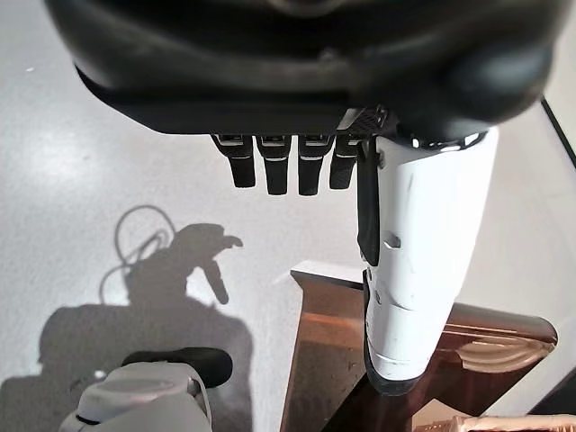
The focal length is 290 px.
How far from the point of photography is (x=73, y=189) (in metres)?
0.541

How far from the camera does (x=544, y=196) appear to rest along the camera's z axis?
111.0cm

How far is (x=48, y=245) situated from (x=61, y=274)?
5.6cm

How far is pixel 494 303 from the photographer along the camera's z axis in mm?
892

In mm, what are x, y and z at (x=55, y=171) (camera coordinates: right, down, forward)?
(-444, -76, 537)

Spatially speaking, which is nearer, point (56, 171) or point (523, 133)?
point (56, 171)

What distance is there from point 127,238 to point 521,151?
1.346m

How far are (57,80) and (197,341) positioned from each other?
58.4 centimetres

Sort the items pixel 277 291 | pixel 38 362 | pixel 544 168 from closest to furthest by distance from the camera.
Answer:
pixel 38 362 → pixel 277 291 → pixel 544 168

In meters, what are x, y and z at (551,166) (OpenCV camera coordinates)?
(1.027, -0.188, 1.168)

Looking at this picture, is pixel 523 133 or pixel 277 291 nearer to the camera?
pixel 277 291

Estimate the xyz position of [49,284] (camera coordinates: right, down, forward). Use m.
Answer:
(-0.417, 0.122, 0.492)

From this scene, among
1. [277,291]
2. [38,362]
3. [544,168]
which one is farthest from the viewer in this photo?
[544,168]

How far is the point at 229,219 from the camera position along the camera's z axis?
2.117 feet

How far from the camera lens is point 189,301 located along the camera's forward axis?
572 millimetres

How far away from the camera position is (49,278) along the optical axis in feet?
1.622

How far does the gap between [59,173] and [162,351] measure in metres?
0.379

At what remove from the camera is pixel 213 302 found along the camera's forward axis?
58.9cm

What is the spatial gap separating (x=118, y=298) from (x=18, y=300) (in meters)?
0.143

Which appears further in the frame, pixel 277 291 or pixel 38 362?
pixel 277 291

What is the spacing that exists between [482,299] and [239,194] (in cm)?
78.2

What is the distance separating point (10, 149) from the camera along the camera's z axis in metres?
0.518

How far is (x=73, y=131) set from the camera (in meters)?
0.565
